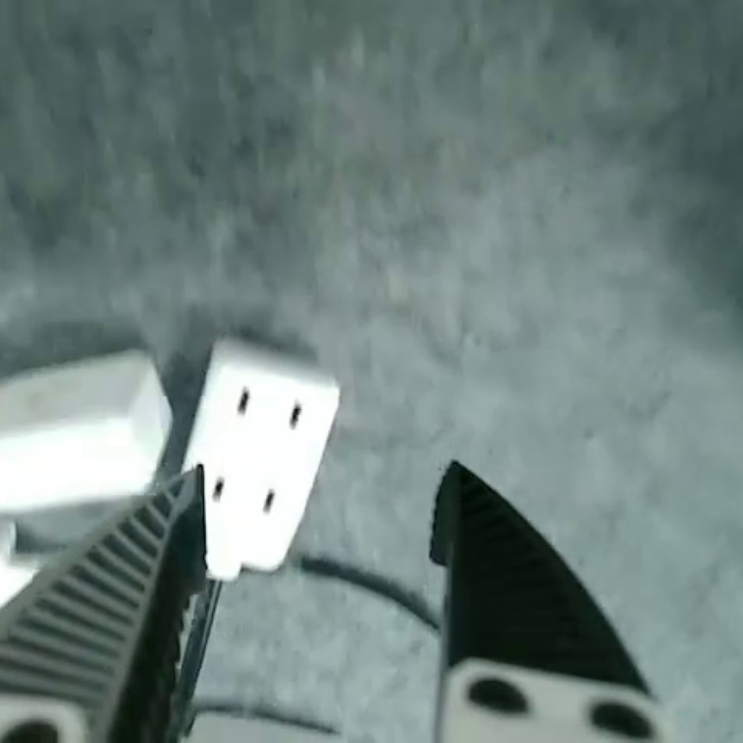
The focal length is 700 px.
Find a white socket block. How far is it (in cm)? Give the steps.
Location: (257, 455)
Endpoints: (188, 450), (312, 482)
Size in the image = sqrt((312 - 188)^2 + (482 - 450)^2) = 128 px
Real size ≈ 3.0 cm
Distance from the camera = focal length * real size / size in the image = 700 * 3.0 / 128 = 16.4 cm
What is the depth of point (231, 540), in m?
0.17
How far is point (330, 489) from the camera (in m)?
0.19
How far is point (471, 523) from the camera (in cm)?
10.9
